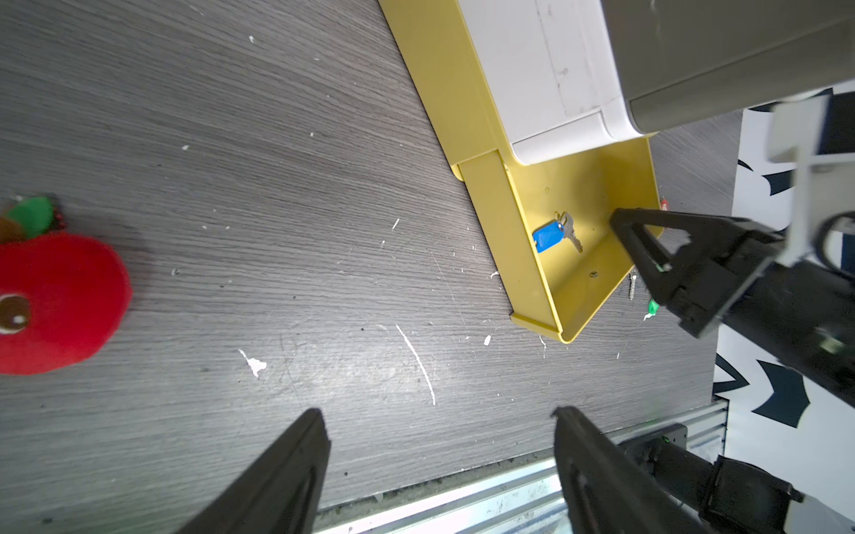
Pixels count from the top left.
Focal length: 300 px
Check which is nearer my gripper tips — the red plush or the blue tag.
the red plush
